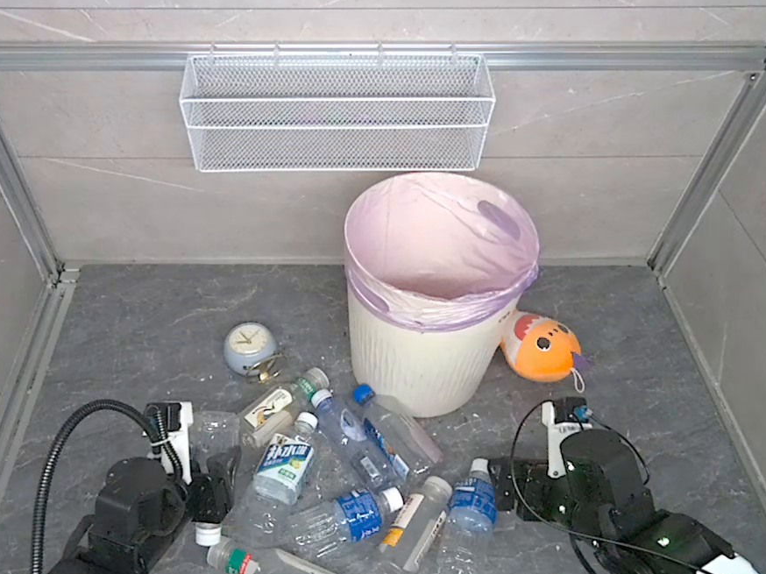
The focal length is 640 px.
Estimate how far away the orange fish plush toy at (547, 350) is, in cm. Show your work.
Endpoints: (538, 381), (556, 319)
True size ≈ 10.3 cm
Size in pixels = √((556 − 538)² + (381 − 319)²) = 65 px
Depth = focal length × true size / size in pixels = 640 × 10.3 / 65 = 101.4 cm
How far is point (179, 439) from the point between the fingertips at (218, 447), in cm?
10.5
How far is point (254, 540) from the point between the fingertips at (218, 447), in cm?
16.5
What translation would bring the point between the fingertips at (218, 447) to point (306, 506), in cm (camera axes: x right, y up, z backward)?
10.8, -10.3, -9.2
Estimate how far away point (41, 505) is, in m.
0.553
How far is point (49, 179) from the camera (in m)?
1.110
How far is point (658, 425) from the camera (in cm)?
101.5
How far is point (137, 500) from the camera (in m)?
0.596
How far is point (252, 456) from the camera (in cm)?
96.9
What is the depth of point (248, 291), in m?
1.189
